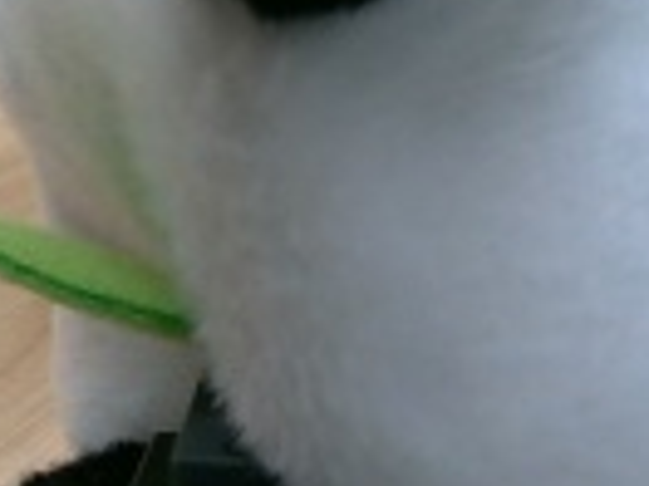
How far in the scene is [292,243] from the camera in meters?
0.075

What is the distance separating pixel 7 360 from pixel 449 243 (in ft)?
0.660

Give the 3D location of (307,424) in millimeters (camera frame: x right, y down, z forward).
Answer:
(-1, 13, 77)

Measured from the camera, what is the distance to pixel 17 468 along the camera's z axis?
0.229 metres

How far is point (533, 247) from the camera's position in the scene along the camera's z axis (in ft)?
0.228

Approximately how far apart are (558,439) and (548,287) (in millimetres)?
11

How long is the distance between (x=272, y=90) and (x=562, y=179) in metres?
0.020

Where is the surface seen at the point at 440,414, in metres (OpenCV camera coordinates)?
(0.008, 0.012, 0.073)

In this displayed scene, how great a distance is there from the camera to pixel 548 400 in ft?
0.231

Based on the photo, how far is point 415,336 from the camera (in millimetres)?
73

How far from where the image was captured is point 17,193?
0.980ft

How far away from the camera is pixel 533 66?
0.069 meters

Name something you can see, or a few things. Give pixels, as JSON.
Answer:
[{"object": "thin green leaf", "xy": [27, 257]}]

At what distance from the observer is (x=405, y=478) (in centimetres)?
7.5
